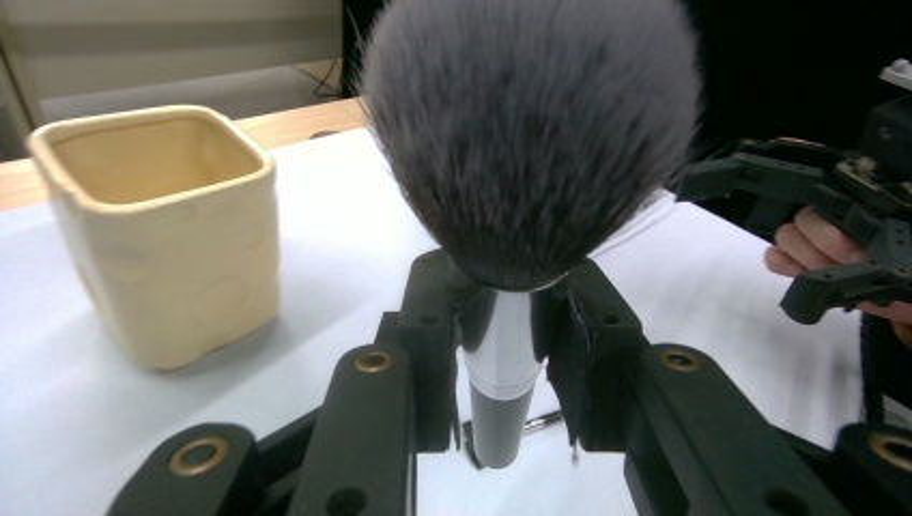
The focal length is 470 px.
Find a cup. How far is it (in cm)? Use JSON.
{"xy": [160, 177], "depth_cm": 25.4}
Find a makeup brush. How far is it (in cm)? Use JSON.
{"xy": [530, 95], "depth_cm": 5.7}
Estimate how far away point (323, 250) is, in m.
0.34
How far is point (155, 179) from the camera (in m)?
0.25
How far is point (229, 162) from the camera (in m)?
0.25
